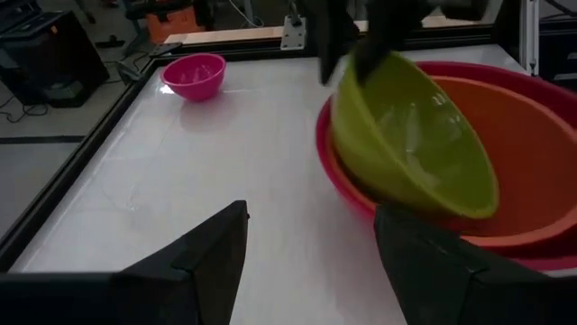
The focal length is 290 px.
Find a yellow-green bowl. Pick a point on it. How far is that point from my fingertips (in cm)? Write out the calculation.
Where the fingertips would meet: pixel (317, 216), depth ≈ 11.0 cm
Yellow-green bowl: pixel (411, 150), depth ≈ 30.1 cm
Ahead = object depth - fingertip depth = 30.1 - 11.0 = 19.1 cm
Right of the fingertips ≈ 11.5 cm
Down from the fingertips ≈ -3.4 cm
Distance = sqrt(ahead^2 + right^2 + down^2) = sqrt(19.1^2 + 11.5^2 + (-3.4)^2) = 22.6 cm
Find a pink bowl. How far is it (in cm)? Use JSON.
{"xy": [195, 87], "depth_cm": 49.4}
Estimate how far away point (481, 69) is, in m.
0.329
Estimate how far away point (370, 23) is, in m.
0.233
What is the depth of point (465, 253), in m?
0.068
